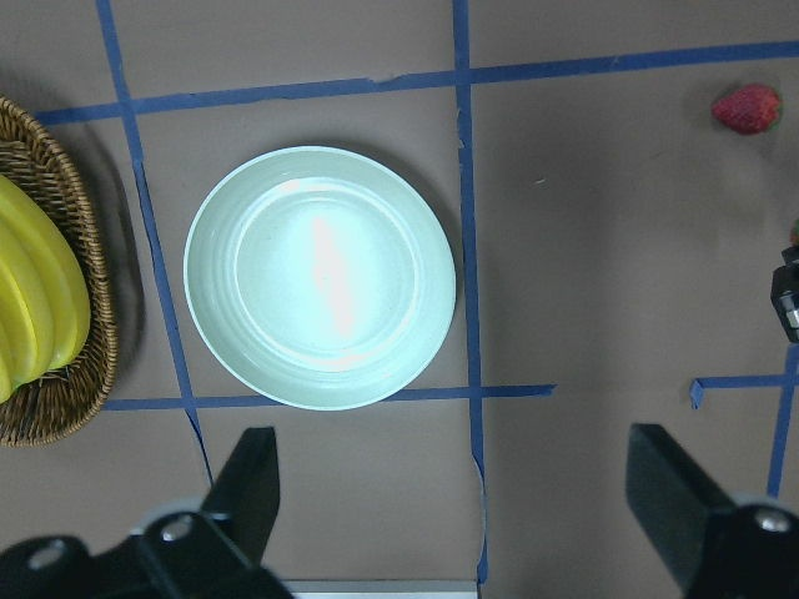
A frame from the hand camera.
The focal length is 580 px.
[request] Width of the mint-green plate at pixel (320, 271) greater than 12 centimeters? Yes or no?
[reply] yes
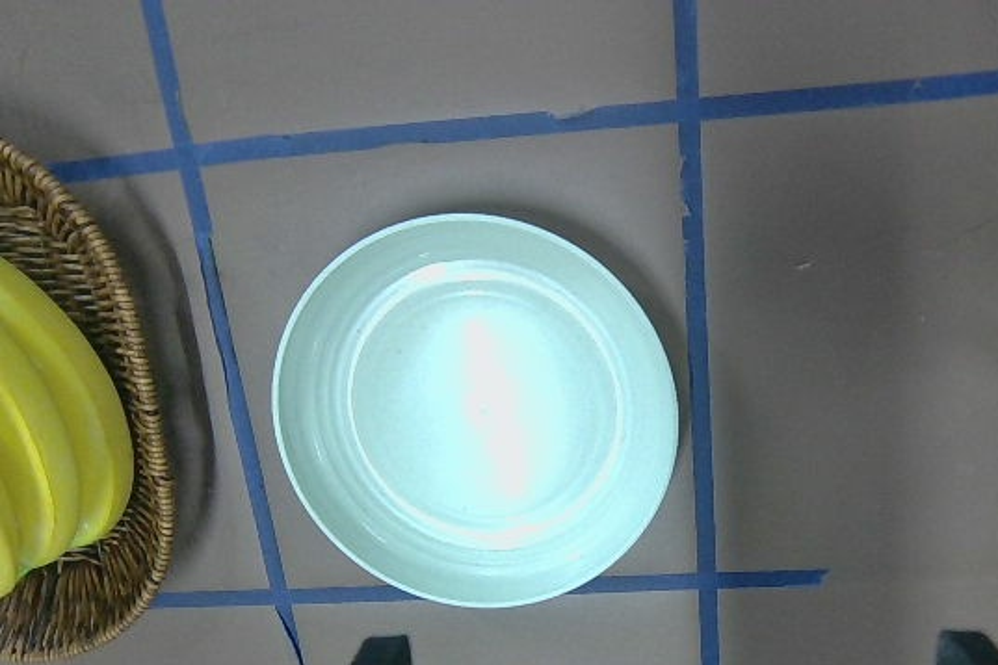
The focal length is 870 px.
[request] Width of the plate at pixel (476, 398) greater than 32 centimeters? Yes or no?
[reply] no
